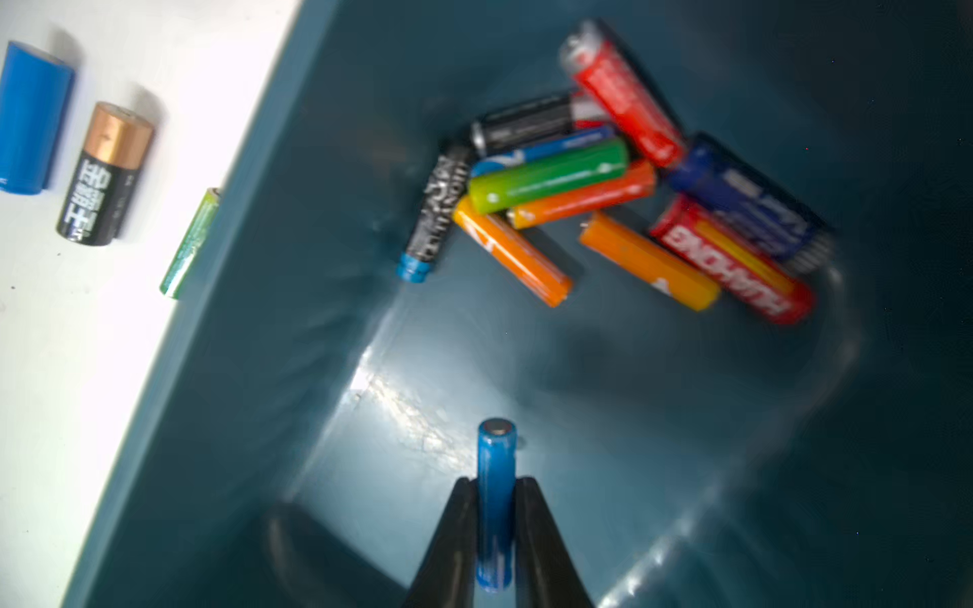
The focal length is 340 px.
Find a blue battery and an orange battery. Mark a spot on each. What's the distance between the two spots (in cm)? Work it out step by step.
Blue battery: at (731, 188), depth ≈ 9.5 cm
Orange battery: at (488, 229), depth ≈ 10.6 cm
Gap across the image ≈ 6.8 cm
Depth gap = 10.6 - 9.5 = 1.1 cm
Total distance = sqrt(gap across the image^2 + depth gap^2) = sqrt(6.8^2 + 1.1^2) = 6.9 cm
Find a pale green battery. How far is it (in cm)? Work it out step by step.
Position in the image: (583, 167)
Edges: (471, 198), (628, 154)
Size in the image = sqrt((628 - 471)^2 + (198 - 154)^2) = 163 px
Actual size ≈ 4.5 cm
Distance = focal length * actual size / size in the image = 340 * 4.5 / 163 = 9.4 cm
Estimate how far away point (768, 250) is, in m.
0.100
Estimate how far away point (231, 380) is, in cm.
8.1
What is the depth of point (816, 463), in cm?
10.1
